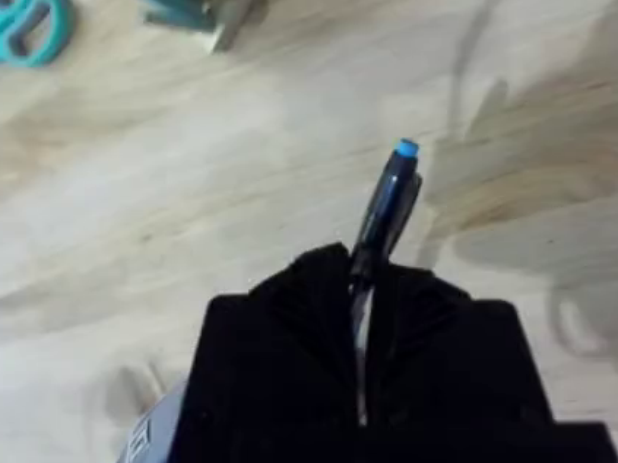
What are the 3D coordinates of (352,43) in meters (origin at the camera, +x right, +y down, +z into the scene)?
(0.026, -0.111, 0.313)

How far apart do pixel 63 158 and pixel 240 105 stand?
0.174 metres

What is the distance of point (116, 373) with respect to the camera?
18.97 inches

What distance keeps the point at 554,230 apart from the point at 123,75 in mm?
310

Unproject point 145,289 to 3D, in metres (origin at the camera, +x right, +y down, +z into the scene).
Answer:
(-0.129, 0.047, 0.440)

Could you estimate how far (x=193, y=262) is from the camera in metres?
0.410

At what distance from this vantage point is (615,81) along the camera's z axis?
25.4cm

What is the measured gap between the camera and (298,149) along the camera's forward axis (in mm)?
346

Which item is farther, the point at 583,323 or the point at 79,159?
the point at 79,159

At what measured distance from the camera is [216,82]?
362 mm

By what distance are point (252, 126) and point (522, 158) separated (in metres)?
0.173

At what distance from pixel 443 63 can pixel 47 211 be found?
0.349 m

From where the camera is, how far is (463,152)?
29.7 centimetres

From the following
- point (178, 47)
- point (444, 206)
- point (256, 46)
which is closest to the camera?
point (444, 206)

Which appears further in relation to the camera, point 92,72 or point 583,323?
point 92,72

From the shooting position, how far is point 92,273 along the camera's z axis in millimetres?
463

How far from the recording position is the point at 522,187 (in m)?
0.287
